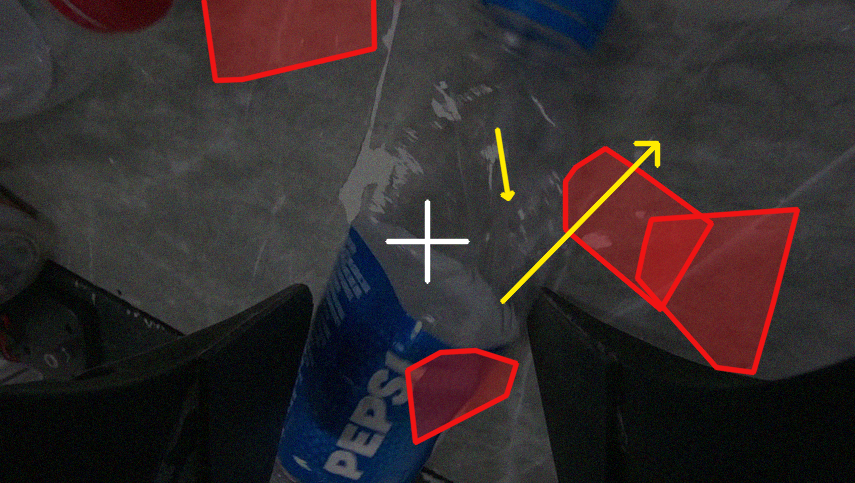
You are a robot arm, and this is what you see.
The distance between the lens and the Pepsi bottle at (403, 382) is twelve centimetres.
